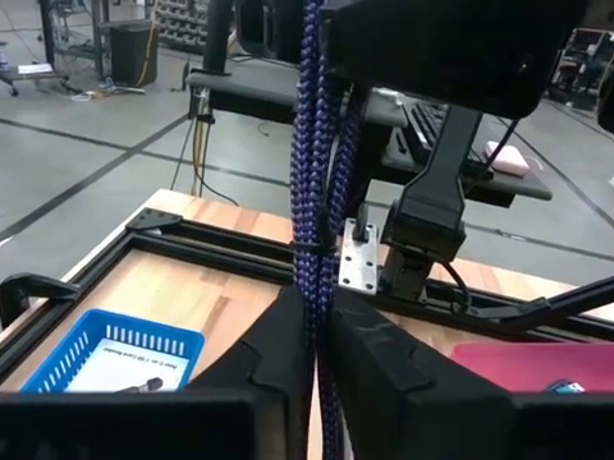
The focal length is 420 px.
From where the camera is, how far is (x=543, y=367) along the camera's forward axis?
1.501ft

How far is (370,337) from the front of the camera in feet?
0.254

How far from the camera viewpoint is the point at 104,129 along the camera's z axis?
10.644 feet

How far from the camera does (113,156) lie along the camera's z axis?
112.57 inches

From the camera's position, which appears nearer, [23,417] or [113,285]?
[23,417]

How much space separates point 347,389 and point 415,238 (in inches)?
16.16

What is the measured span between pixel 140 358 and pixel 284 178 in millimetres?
2713

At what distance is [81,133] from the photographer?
3.086 m

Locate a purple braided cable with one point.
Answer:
[311, 192]

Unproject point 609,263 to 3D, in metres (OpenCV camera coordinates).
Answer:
(1.894, 0.214, 2.713)

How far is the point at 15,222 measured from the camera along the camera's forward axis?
1.996 metres

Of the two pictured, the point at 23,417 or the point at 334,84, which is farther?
the point at 334,84

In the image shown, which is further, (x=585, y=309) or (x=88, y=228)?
(x=88, y=228)

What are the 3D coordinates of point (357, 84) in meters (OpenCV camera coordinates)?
(0.012, -0.035, 0.101)

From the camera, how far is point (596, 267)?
263.5 cm

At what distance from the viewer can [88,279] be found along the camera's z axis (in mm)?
469

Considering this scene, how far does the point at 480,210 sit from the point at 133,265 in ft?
9.632

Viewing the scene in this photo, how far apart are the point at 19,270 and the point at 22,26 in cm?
393.7
